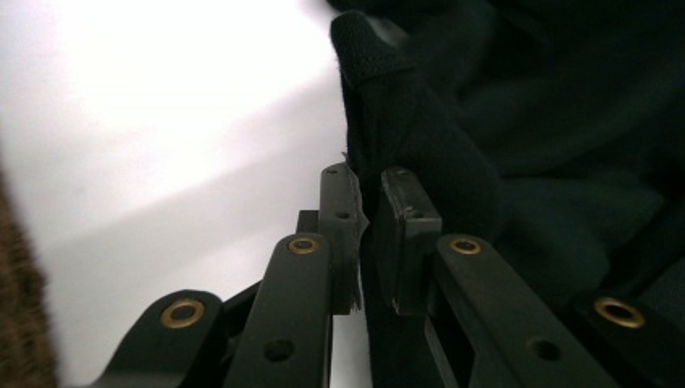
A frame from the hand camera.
the wicker basket at (20, 307) distance from lens - 13 cm.
lens-to-surface at (286, 70) distance - 19 cm.
the surface at (323, 65) depth estimate - 20 cm.
closest to lens, the surface at (403, 259) or the surface at (212, 70) - The surface at (403, 259).
3D dist the wicker basket at (20, 307) to the surface at (212, 70) - 13 cm.
